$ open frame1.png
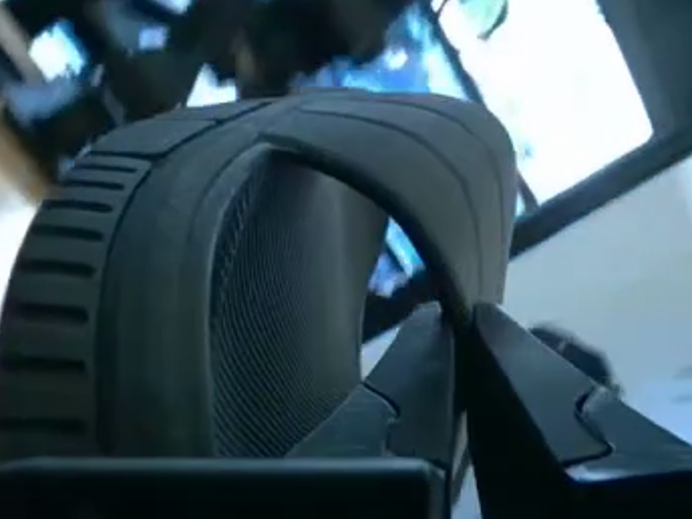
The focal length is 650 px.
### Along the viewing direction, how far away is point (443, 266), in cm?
9.9

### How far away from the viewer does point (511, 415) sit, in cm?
7.2

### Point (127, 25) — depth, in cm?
95.0

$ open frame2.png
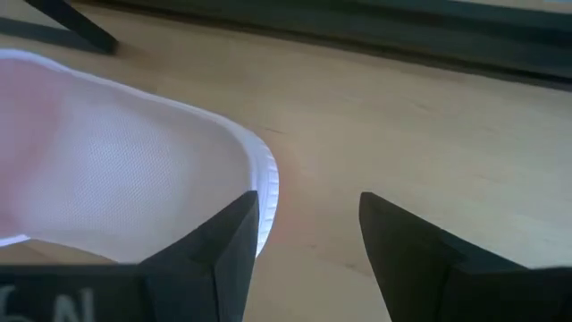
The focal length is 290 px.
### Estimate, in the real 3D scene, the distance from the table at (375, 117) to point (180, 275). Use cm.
11.5

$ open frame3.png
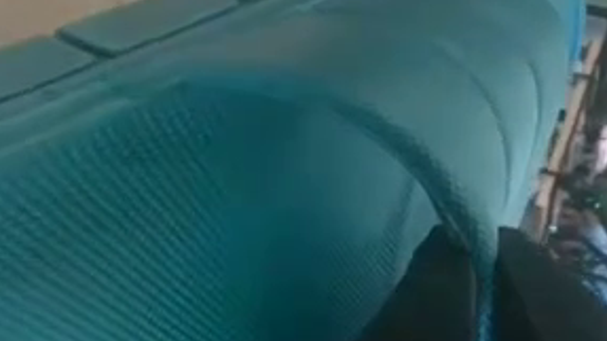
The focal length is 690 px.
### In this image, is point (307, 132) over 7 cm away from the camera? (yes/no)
yes

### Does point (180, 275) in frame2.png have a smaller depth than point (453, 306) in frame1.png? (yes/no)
yes

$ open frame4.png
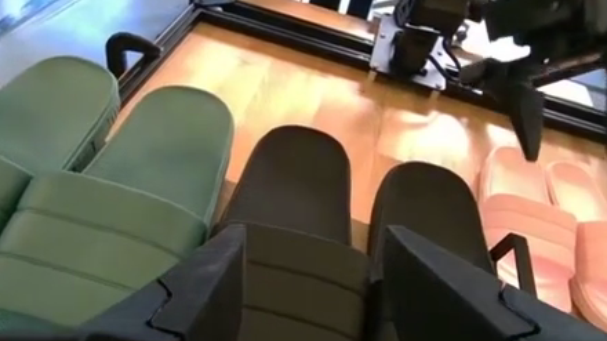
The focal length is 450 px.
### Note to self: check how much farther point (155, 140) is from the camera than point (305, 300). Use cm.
7.0

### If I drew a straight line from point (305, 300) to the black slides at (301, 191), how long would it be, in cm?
8.5

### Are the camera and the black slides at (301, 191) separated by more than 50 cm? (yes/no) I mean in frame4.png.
no

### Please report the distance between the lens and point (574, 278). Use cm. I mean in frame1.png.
300.7

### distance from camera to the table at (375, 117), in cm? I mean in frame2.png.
13.5

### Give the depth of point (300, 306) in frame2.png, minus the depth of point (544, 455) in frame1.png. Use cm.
7.7

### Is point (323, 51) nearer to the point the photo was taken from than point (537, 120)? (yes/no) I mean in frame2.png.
no

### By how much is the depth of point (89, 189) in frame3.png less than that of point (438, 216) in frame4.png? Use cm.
20.6

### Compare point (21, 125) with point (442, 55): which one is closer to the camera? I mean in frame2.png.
point (442, 55)

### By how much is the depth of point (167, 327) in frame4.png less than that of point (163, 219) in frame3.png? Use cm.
4.7

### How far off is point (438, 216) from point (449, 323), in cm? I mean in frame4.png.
23.9

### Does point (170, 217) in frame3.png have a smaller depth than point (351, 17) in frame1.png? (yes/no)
yes

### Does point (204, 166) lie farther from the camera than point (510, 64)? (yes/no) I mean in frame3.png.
no

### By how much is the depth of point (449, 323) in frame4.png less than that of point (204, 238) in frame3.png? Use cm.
3.4

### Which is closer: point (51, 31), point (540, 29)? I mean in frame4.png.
point (540, 29)

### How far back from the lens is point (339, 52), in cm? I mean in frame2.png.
14.2

